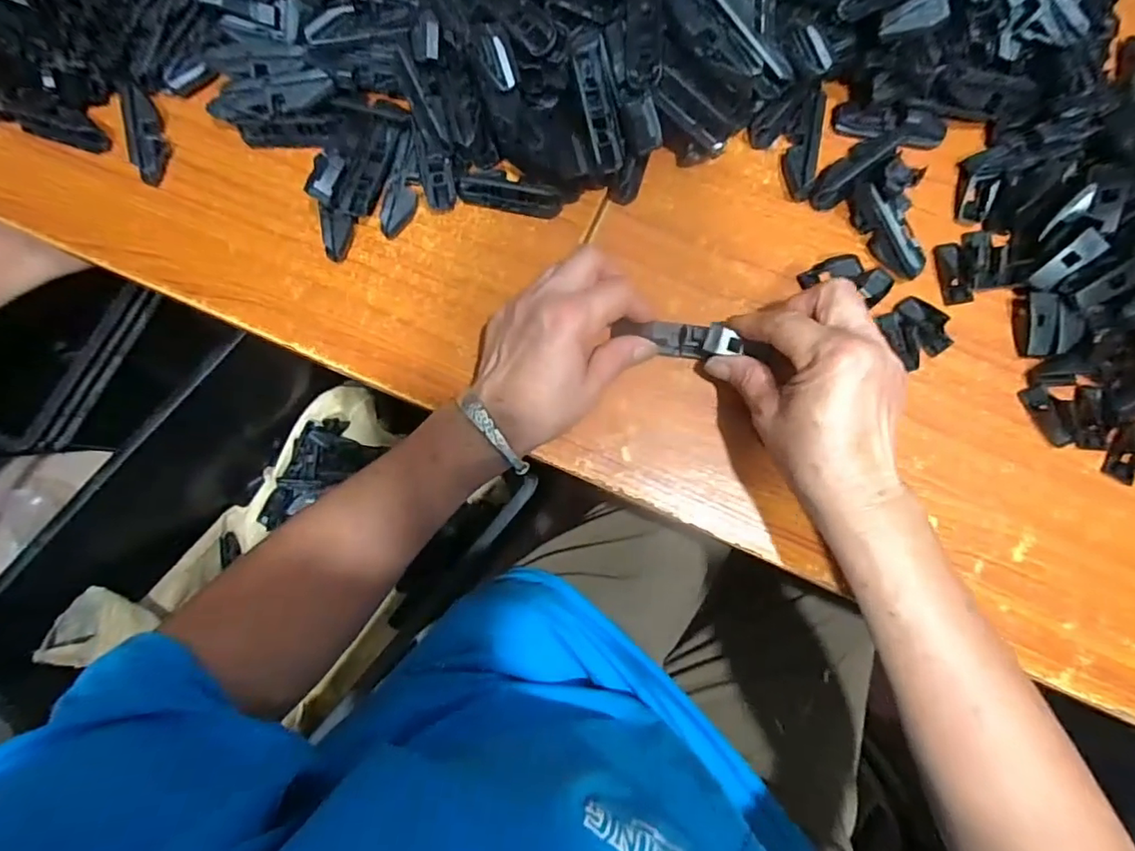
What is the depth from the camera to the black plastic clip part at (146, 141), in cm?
39.9
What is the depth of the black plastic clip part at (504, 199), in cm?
38.4
